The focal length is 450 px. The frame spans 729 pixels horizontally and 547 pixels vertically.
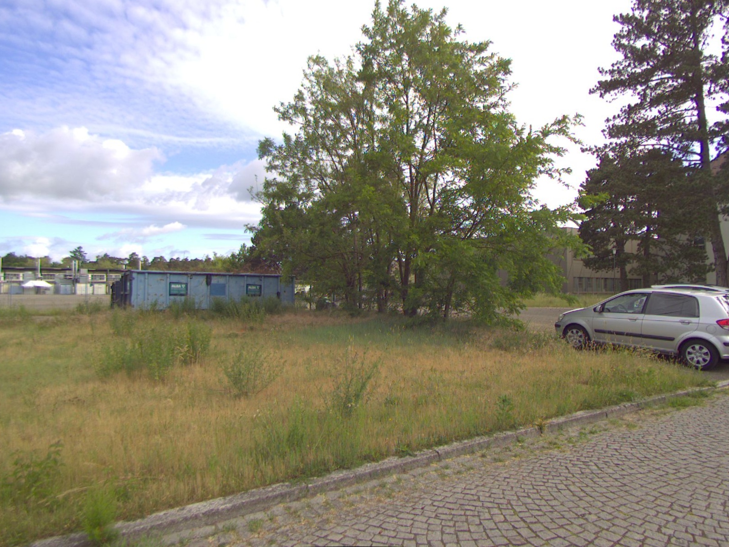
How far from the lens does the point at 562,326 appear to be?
11163 millimetres

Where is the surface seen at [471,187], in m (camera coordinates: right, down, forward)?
(2.69, -2.07, 11.36)

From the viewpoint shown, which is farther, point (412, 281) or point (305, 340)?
point (412, 281)

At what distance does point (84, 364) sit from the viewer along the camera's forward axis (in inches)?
327

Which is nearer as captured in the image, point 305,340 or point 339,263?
point 305,340

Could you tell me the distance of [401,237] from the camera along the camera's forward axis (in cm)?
1160

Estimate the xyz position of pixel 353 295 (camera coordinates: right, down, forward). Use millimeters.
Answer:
(-395, 728, 15304)

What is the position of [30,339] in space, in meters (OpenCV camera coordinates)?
(-7.81, 1.49, 10.35)

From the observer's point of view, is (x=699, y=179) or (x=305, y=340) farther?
(x=699, y=179)

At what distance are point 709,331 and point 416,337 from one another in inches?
227

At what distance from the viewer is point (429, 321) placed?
1245cm

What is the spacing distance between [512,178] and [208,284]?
12029mm

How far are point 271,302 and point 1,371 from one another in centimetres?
894

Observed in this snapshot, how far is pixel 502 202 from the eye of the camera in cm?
1336

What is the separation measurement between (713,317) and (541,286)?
11.8 feet

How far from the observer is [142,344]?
6.92m

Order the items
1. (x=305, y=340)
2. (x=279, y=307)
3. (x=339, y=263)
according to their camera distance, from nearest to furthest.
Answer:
(x=305, y=340) < (x=279, y=307) < (x=339, y=263)

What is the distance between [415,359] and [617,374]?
11.5ft

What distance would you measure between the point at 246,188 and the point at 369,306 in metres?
8.61

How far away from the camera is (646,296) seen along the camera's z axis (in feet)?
31.6

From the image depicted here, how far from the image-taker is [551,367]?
7589mm

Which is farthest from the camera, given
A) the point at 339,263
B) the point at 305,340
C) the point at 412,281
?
the point at 339,263

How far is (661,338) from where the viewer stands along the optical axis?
928cm
